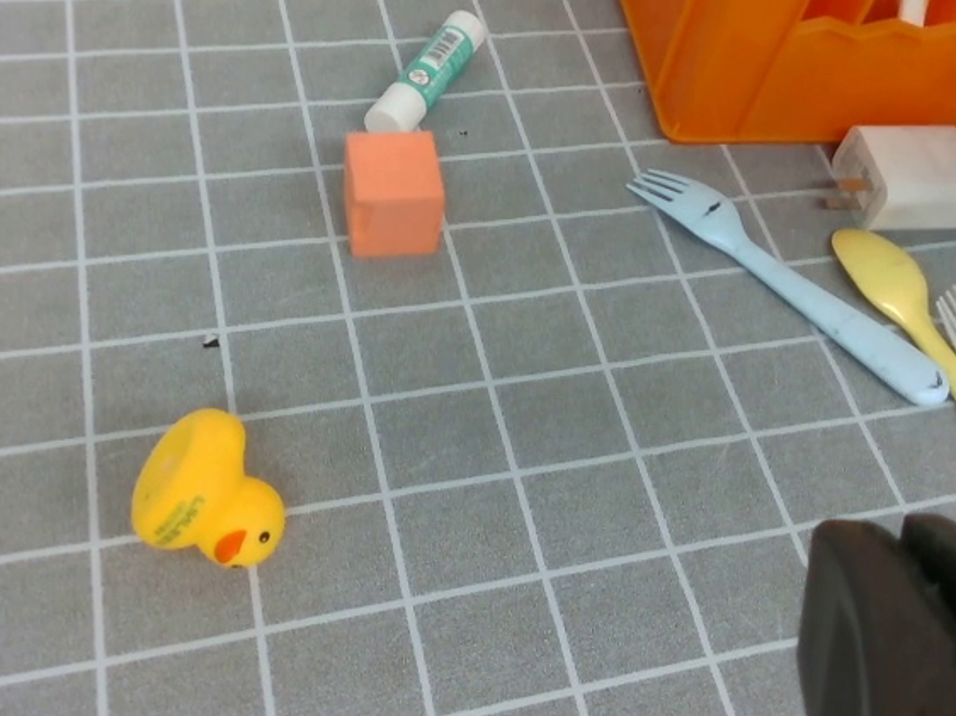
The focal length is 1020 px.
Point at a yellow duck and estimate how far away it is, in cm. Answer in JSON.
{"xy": [196, 499], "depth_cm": 32.2}
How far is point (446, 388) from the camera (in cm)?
40.3
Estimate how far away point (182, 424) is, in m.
0.345
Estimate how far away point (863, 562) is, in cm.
9.8
